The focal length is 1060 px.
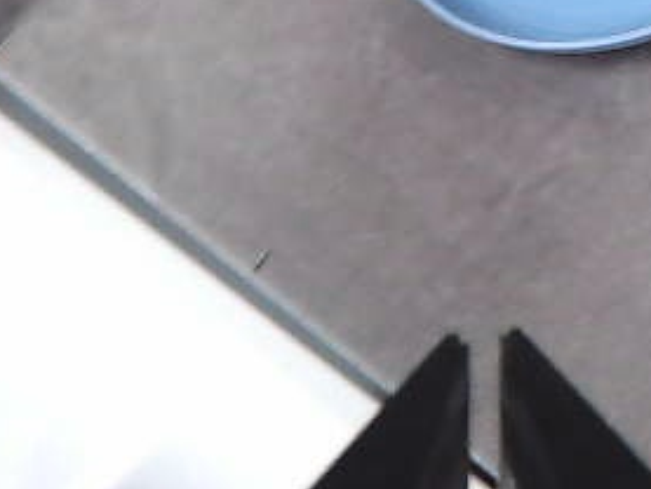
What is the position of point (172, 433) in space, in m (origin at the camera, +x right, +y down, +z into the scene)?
(-0.058, 0.072, 0.438)

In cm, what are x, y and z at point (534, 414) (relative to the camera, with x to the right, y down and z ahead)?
(2.0, 1.6, 10.0)

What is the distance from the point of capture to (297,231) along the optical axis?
45.2cm

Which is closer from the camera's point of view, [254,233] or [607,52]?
[607,52]

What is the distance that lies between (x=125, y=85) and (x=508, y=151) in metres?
0.203

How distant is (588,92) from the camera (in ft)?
1.364

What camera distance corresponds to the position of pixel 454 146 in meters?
0.435

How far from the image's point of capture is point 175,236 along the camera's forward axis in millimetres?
486

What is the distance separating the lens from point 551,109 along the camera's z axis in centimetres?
42.1

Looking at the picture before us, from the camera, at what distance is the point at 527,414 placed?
0.100 meters

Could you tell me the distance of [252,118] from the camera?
1.595ft

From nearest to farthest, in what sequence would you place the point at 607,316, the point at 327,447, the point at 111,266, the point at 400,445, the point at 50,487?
the point at 400,445 → the point at 607,316 → the point at 327,447 → the point at 50,487 → the point at 111,266

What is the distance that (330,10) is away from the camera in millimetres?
493

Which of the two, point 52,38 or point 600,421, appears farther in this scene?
point 52,38

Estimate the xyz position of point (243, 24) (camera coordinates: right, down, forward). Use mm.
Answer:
(-40, -106, 512)

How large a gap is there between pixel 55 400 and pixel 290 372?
105 millimetres

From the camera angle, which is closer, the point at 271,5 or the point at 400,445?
the point at 400,445

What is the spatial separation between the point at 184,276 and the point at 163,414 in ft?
0.190

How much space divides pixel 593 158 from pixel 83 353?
227 mm

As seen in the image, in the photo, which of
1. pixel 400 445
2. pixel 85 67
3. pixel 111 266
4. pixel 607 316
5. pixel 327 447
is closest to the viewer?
pixel 400 445

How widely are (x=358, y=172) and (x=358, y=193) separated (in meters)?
0.010

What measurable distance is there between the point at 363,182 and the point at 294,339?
7.0 centimetres

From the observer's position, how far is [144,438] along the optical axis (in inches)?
17.46
